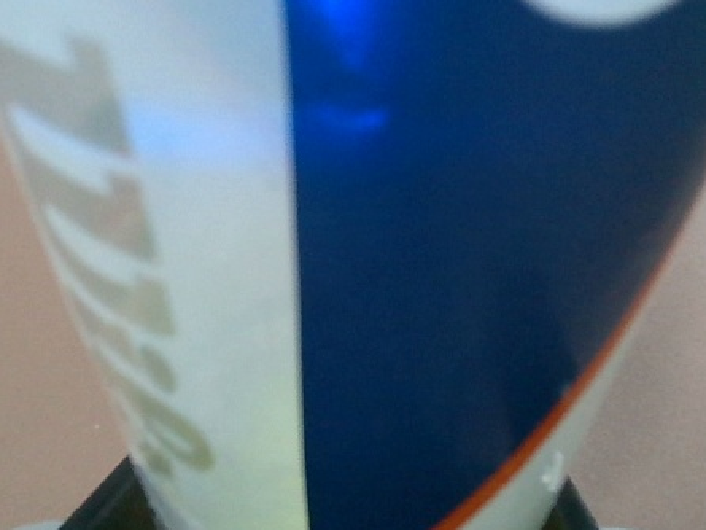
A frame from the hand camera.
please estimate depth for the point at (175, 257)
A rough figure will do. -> Estimated at 5 cm.
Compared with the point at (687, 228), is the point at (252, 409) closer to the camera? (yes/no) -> Yes
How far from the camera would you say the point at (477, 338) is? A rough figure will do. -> The depth is 6 cm.
